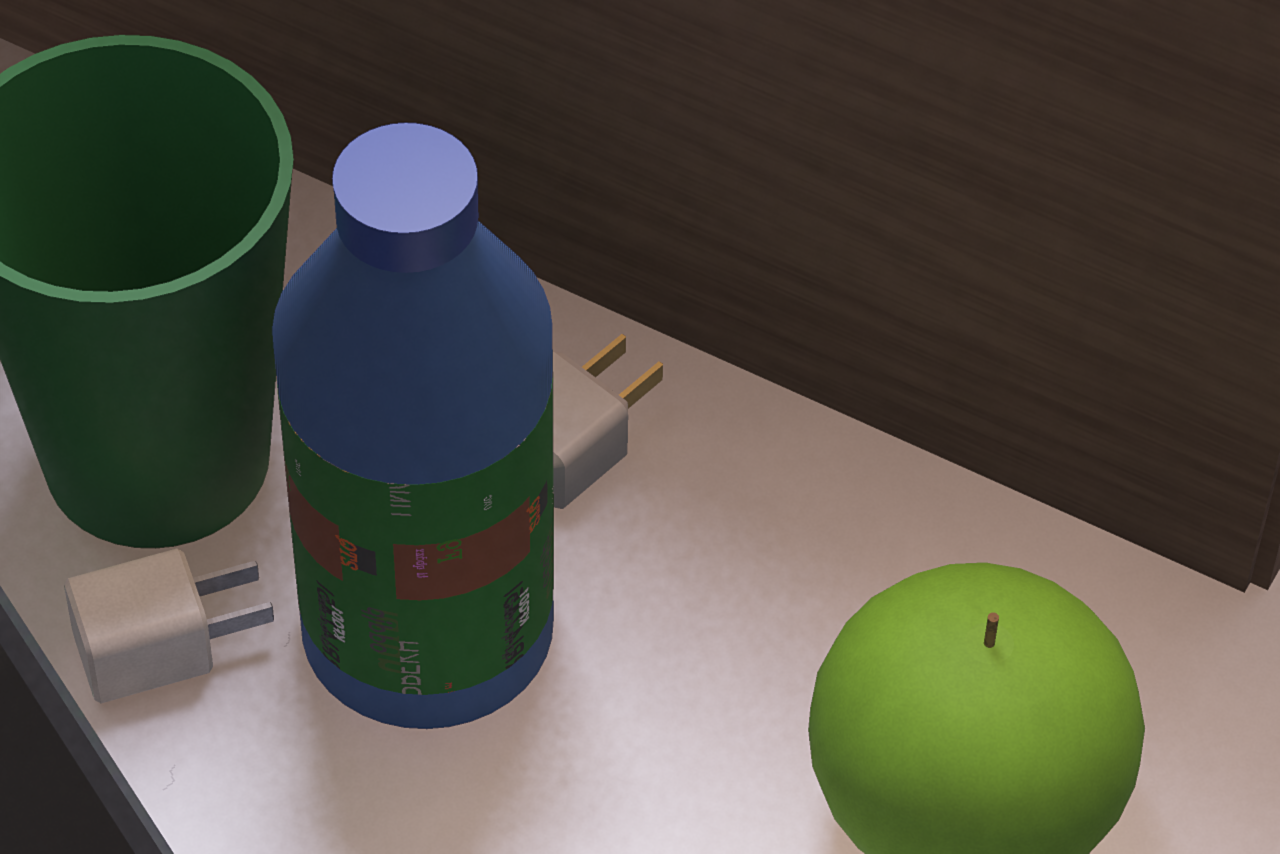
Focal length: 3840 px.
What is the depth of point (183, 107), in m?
0.90
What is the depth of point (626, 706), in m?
0.92
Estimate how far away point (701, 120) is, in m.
0.91
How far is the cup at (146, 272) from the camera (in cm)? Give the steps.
Actual size ~ 12.8 cm
Edges: (146, 36), (146, 547)
Size in pixels = 547 - 36 = 511 px
Depth = focal length * actual size / size in pixels = 3840 * 12.8 / 511 = 96.2 cm
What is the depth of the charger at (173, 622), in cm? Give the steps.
Actual size ~ 3.0 cm
Edges: (154, 555), (189, 678)
Size in pixels = sqrt((189 - 154)**2 + (678 - 555)**2) = 128 px
Depth = focal length * actual size / size in pixels = 3840 * 3.0 / 128 = 90.0 cm
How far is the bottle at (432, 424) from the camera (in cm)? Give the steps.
Actual size ~ 6.0 cm
Edges: (282, 437), (552, 414)
Size in pixels = sqrt((552 - 282)**2 + (437 - 414)**2) = 271 px
Depth = focal length * actual size / size in pixels = 3840 * 6.0 / 271 = 85.0 cm
